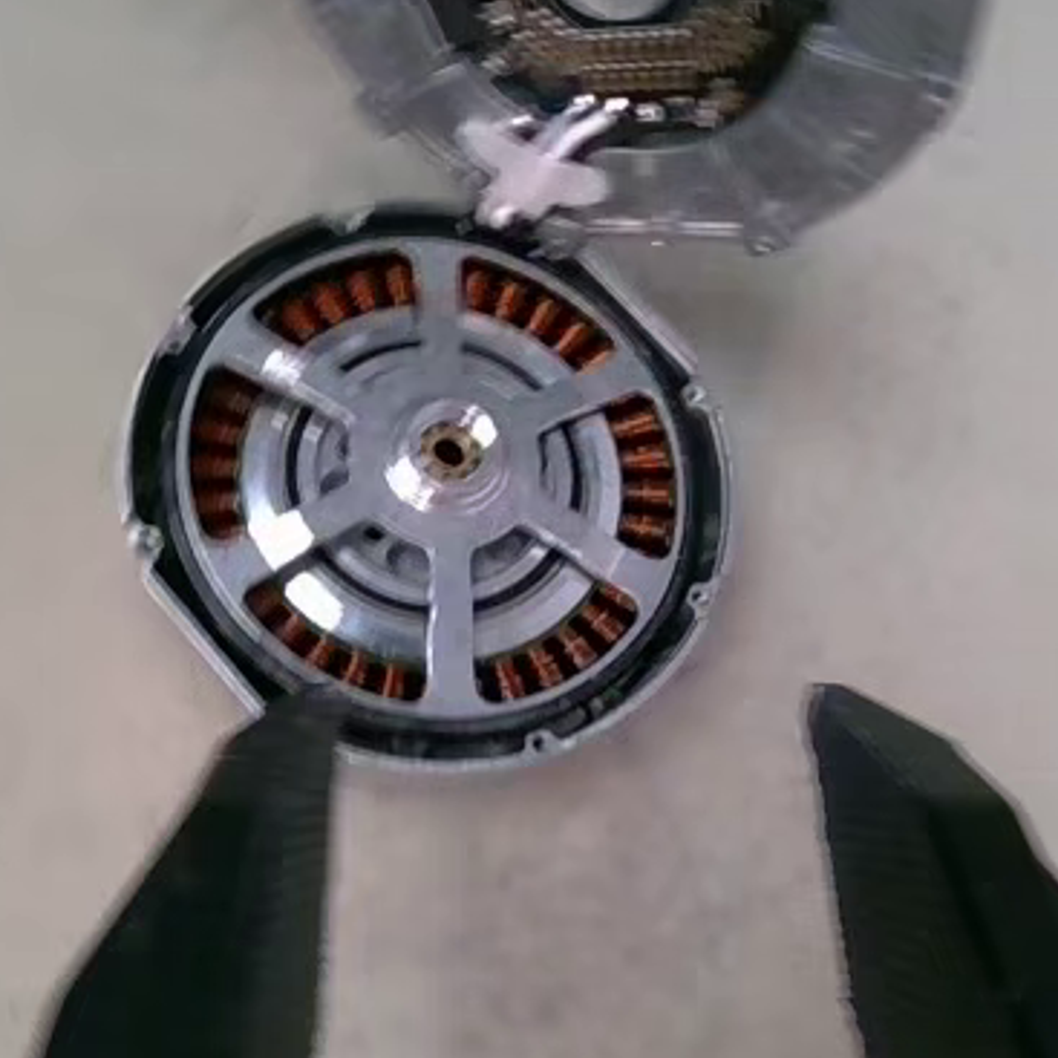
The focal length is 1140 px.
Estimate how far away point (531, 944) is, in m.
0.17
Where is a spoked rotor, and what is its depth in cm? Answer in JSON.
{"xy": [448, 459], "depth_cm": 17.4}
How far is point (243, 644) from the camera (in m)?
0.17
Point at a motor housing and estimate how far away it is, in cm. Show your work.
Position in the image: (647, 477)
Endpoints: (159, 347), (700, 624)
Apparent size = √((700 − 159)² + (624 − 347)²) = 608 px
Real size ≈ 9.2 cm
Depth = focal length × real size ÷ apparent size = 1140 × 9.2 ÷ 608 = 17.2 cm
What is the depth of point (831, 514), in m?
0.19
